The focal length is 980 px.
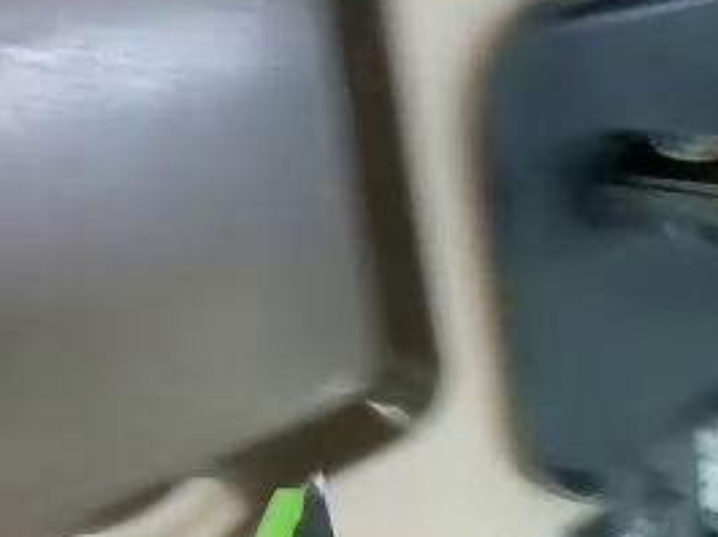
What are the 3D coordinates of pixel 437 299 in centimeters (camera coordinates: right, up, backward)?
(3.3, -1.3, -41.7)

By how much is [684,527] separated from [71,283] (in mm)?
631

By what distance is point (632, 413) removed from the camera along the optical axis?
520 mm

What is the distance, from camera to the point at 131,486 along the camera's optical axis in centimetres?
36.9

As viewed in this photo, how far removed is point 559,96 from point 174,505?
25.4cm

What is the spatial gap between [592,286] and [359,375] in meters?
0.141

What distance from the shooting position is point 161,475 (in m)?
0.375

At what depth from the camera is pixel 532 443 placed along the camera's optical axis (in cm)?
47.6

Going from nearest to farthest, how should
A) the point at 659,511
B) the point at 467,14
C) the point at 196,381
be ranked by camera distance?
1. the point at 196,381
2. the point at 467,14
3. the point at 659,511

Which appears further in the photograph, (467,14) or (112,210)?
(467,14)

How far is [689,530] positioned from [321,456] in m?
0.528

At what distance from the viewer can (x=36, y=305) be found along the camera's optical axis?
0.340 metres

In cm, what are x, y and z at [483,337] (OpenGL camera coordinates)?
(5.8, -3.2, -45.7)

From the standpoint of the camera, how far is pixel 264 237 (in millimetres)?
384

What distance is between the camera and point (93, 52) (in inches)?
13.28

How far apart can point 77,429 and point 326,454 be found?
0.104 m

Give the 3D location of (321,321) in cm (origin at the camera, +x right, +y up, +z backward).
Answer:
(-1.6, -2.2, -40.5)

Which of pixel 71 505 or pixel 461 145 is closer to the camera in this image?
pixel 71 505

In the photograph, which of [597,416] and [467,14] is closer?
[467,14]

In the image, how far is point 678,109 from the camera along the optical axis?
0.503 metres

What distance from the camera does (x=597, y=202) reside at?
0.478 meters

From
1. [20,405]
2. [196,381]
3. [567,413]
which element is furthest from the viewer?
[567,413]

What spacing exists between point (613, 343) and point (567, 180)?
0.095 metres
